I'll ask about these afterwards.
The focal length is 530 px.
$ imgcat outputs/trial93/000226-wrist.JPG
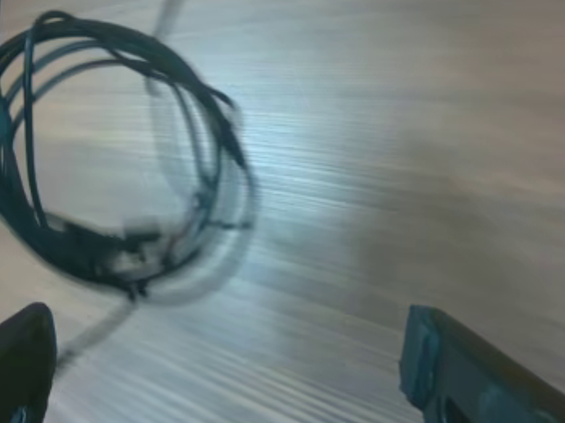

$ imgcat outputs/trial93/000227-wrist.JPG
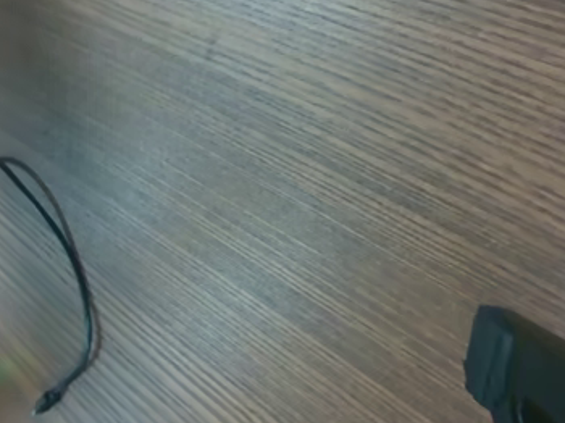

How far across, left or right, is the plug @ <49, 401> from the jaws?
114 mm to the left
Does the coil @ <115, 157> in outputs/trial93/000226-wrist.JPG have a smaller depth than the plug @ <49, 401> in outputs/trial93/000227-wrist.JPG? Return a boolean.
False
